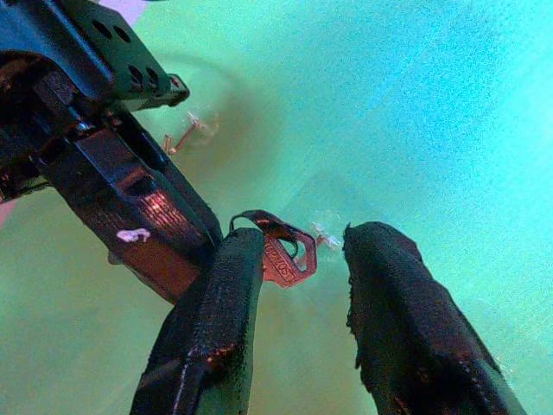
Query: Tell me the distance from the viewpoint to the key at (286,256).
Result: approx. 11.6 centimeters
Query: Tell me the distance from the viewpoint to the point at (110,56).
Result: approx. 9.3 centimeters
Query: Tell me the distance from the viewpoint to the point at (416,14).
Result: approx. 17.1 centimeters
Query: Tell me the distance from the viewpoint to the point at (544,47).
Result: approx. 15.0 centimeters
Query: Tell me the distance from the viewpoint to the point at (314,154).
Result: approx. 18.3 centimeters
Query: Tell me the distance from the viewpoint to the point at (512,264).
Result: approx. 14.4 centimeters
